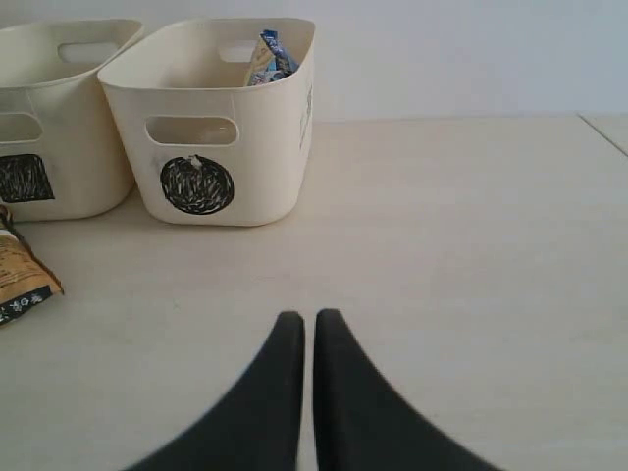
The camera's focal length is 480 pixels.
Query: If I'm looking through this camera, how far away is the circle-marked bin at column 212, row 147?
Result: approx. 0.417 m
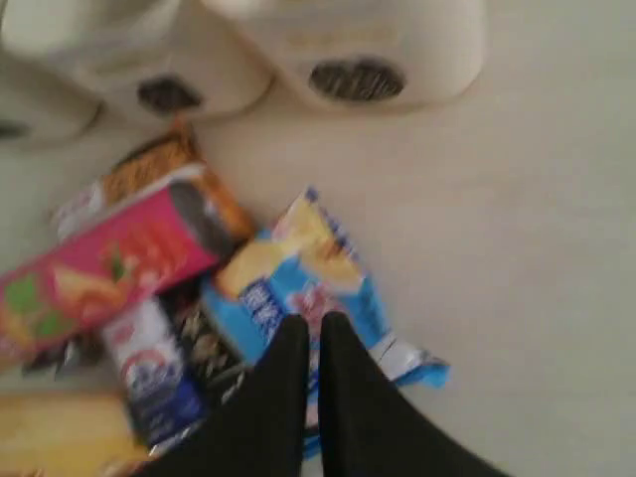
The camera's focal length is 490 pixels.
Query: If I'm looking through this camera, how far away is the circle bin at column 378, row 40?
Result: approx. 0.302 m
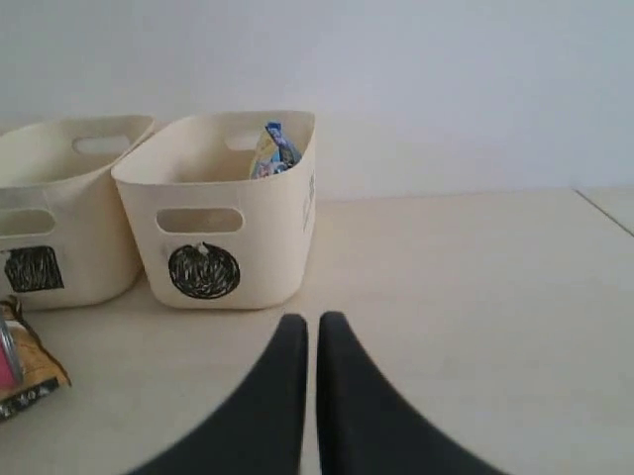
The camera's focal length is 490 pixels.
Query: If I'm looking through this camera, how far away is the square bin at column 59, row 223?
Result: approx. 0.456 m
